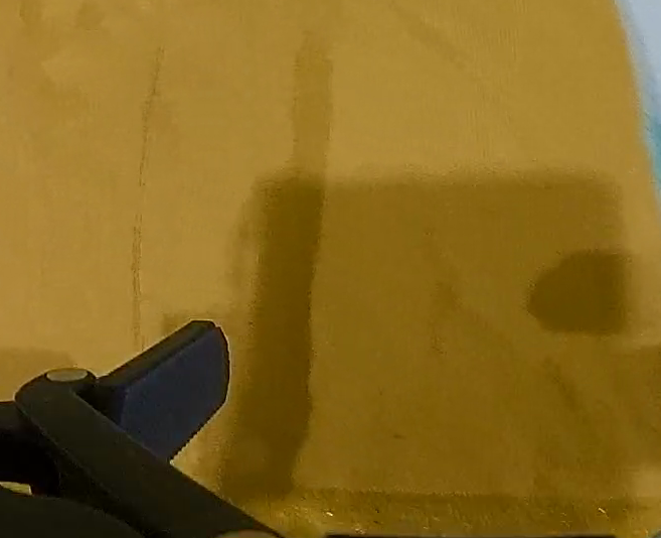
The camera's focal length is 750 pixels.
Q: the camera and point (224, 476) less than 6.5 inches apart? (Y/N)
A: N
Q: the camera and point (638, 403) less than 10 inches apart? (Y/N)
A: Y
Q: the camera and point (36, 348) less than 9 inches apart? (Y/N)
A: N
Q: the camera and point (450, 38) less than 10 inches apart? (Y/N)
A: Y
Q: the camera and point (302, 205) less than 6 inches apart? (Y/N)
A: N
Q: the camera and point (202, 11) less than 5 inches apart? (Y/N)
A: N
